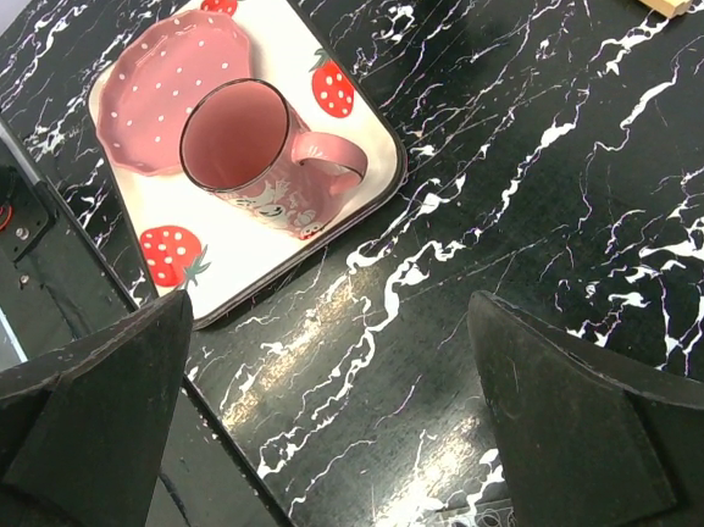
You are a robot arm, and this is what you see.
Question: Next: overall length of the cup.
a. 0.090 m
b. 0.139 m
c. 0.217 m
d. 0.058 m
Answer: b

